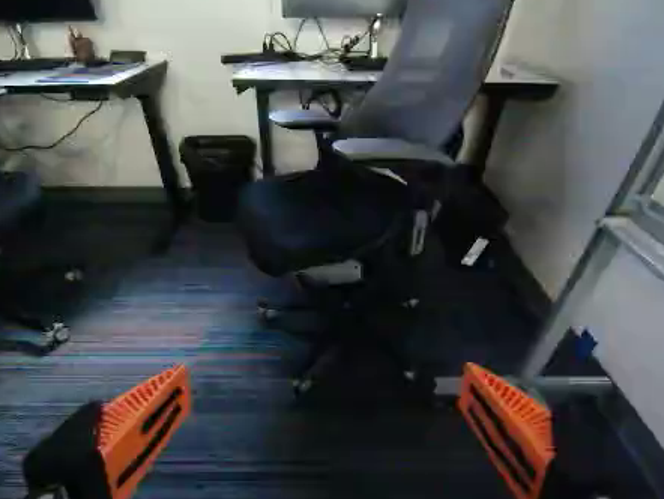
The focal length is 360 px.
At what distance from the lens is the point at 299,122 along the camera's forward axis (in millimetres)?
1114

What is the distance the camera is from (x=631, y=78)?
3.729 feet

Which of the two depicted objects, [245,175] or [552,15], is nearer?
[552,15]

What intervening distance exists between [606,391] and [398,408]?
643mm

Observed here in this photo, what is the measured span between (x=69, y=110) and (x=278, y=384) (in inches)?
73.33

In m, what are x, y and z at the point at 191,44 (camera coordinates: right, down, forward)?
(-0.665, -0.958, 1.784)

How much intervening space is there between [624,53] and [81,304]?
2091mm

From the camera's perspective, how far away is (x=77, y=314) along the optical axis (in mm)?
1361

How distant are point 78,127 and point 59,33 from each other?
433 mm

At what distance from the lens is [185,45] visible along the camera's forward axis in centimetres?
178.6

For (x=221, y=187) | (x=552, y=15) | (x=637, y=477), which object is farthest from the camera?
(x=221, y=187)

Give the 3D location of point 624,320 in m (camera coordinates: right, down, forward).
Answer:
(0.871, 0.215, 1.071)

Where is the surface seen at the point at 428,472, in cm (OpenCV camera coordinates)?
(26.1, 59.8, 90.2)

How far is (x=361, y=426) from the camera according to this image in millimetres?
1010

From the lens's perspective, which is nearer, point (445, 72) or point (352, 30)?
point (445, 72)

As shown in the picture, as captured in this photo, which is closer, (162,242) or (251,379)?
(251,379)

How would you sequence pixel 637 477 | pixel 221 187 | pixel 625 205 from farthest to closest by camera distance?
1. pixel 221 187
2. pixel 637 477
3. pixel 625 205

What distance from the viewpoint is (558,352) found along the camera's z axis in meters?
1.251

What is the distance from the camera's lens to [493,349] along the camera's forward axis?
1287 millimetres

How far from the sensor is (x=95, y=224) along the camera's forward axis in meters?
1.960

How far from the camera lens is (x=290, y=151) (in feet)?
6.788

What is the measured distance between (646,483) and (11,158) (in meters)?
3.136

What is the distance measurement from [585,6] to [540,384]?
1306 millimetres
